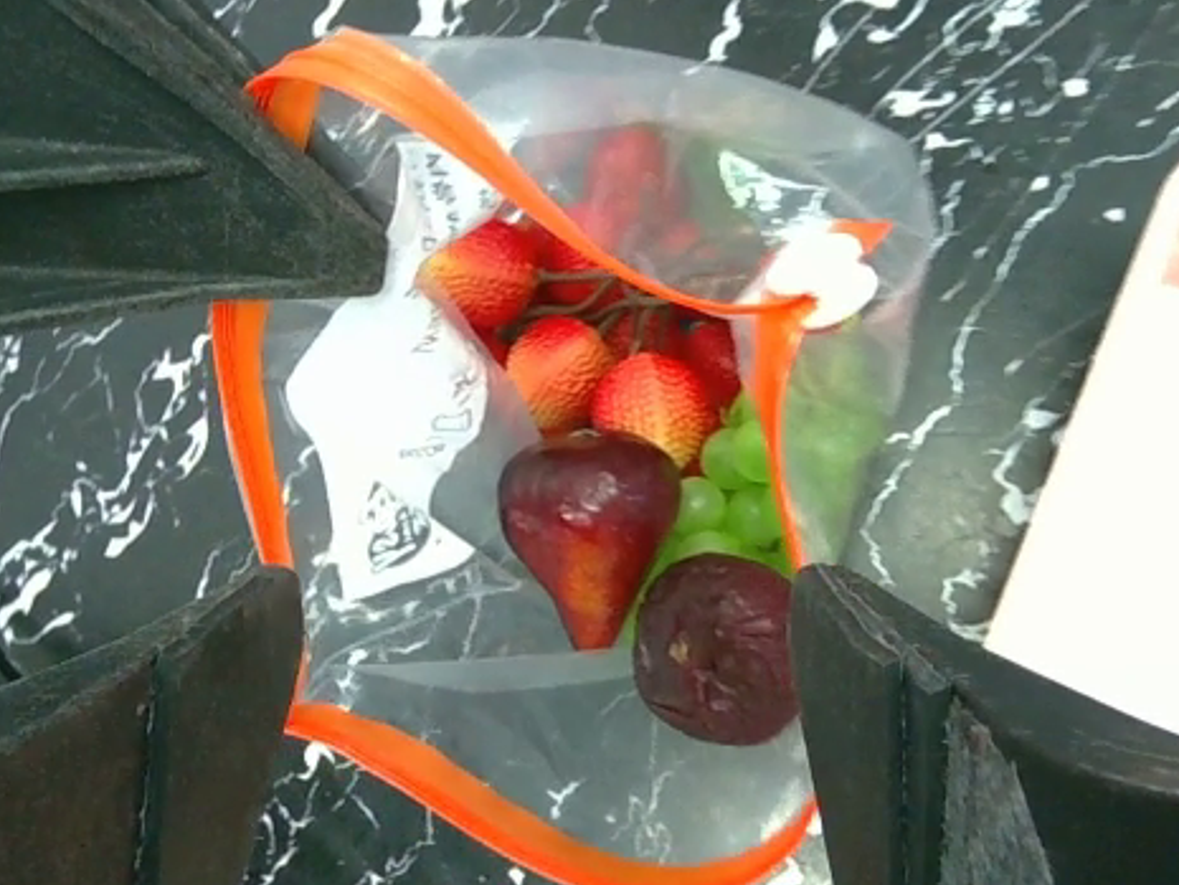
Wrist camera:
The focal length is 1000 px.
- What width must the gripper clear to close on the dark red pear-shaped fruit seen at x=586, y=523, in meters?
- Measured across, the dark red pear-shaped fruit seen at x=586, y=523 comes to 0.05 m.
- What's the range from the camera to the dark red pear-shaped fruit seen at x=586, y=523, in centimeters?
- The camera is separated from the dark red pear-shaped fruit seen at x=586, y=523 by 26 cm.
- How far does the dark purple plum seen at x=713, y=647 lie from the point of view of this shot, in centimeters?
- The dark purple plum seen at x=713, y=647 sits 24 cm from the camera.
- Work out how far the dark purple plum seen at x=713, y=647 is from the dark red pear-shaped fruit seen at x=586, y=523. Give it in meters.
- The direct distance between the dark purple plum seen at x=713, y=647 and the dark red pear-shaped fruit seen at x=586, y=523 works out to 0.05 m.
